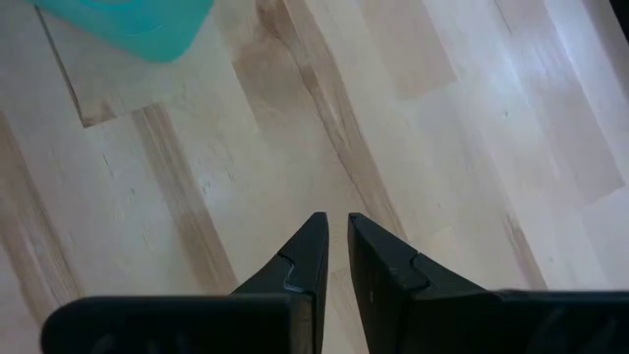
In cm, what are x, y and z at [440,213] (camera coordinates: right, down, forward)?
(7.9, 2.4, 19.9)

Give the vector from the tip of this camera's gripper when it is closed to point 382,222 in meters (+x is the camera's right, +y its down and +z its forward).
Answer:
(0.031, 0.010, 0.084)

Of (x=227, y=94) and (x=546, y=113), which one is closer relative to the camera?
(x=227, y=94)

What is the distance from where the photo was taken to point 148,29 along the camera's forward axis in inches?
7.17

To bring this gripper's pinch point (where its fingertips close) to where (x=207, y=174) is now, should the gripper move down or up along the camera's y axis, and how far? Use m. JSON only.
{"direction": "up", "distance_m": 0.019}

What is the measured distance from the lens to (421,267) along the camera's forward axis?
7.0 centimetres

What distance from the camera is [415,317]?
2.36 inches

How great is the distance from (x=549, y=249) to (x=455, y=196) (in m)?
0.07

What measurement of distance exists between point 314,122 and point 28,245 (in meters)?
0.17

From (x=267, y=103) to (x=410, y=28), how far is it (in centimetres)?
10.6

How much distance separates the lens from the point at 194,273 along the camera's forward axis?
175 mm

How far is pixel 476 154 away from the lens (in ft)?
0.68

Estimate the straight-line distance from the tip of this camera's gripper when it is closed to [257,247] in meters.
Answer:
0.09

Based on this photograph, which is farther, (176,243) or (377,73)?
(377,73)

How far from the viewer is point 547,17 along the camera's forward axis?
224 millimetres

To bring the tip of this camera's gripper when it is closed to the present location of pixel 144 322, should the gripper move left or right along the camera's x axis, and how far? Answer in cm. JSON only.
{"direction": "left", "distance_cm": 3.0}

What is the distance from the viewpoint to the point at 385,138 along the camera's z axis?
0.20 m

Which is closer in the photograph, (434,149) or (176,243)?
(176,243)

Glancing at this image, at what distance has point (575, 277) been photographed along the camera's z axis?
20.9 centimetres

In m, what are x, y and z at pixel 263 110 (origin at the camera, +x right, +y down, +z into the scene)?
(-0.029, -0.038, 0.188)

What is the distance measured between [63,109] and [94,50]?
37mm

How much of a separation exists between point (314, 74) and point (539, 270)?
7.54 inches

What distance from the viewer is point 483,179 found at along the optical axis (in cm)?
20.5

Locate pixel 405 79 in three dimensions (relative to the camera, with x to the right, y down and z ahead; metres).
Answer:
(0.059, -0.062, 0.204)
